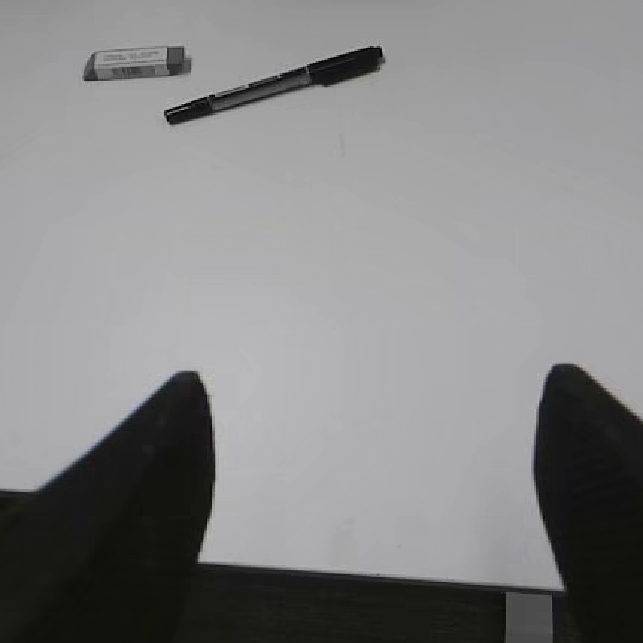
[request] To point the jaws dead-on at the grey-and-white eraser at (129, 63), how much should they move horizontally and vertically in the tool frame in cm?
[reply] Jog 15 centimetres to the left and 0 centimetres up.
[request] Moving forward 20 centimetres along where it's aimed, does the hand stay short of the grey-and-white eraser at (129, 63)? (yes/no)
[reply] Yes
